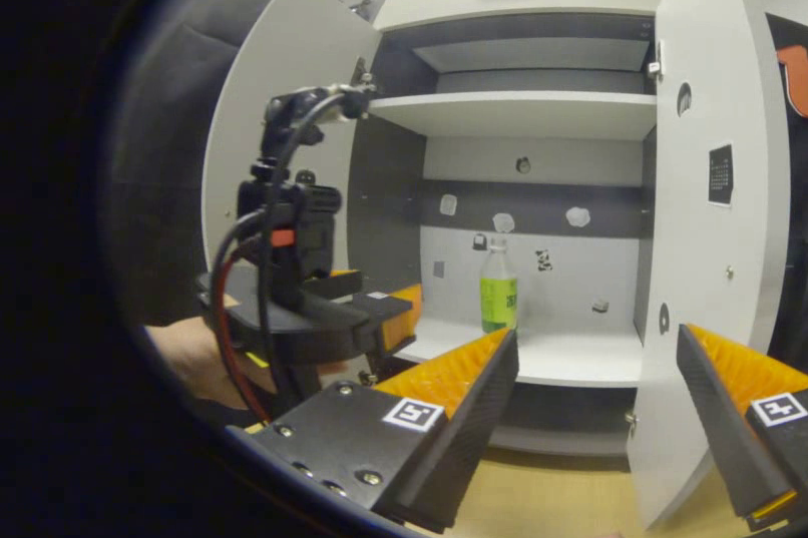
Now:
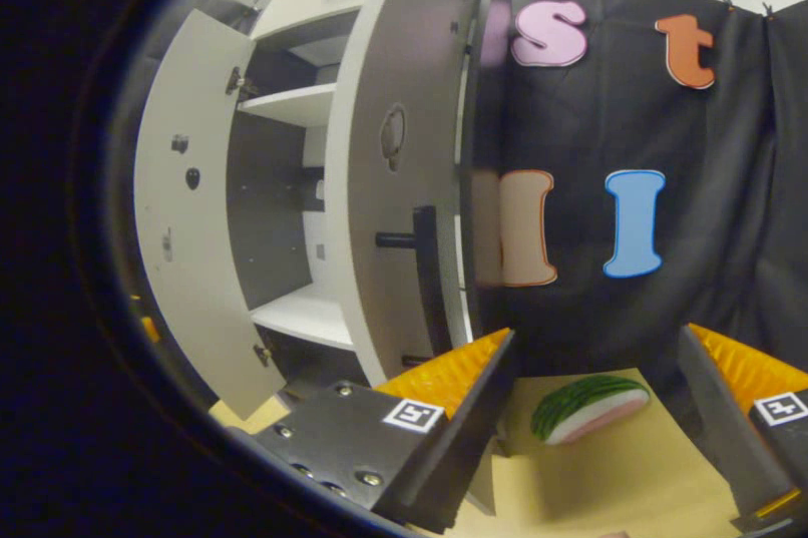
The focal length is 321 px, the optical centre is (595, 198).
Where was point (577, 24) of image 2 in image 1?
hidden
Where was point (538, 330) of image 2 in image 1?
hidden
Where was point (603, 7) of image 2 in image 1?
hidden
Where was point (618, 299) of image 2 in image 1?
hidden
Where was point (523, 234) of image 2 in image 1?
hidden
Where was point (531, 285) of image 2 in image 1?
hidden
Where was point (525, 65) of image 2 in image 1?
hidden
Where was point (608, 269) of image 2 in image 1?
hidden
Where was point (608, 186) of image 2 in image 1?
hidden
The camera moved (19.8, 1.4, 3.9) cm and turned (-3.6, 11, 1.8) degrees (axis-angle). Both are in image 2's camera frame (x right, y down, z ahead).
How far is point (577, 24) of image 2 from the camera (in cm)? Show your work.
In image 1: hidden, so can't triangulate
Depth by eye ~ 76.0 cm
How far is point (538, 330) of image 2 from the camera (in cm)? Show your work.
In image 1: hidden, so can't triangulate
Depth by eye ~ 81.2 cm
